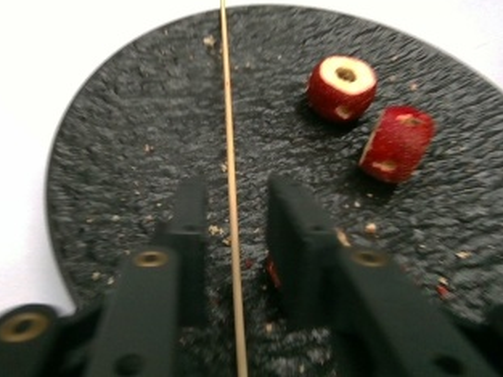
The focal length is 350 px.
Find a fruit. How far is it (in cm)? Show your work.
Position in the image: (341, 84)
Edges: (308, 81), (374, 97)
Size in pixels = √((374 − 308)² + (97 − 81)²) = 68 px
Actual size ≈ 3.0 cm
Depth = focal length × actual size / size in pixels = 350 × 3.0 / 68 = 15.4 cm
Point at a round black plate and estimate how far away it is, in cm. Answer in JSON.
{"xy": [140, 135], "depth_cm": 15.1}
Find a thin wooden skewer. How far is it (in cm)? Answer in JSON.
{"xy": [240, 332], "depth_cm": 11.0}
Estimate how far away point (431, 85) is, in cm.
17.4
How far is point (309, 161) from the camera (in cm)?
15.7
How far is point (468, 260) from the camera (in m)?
0.13
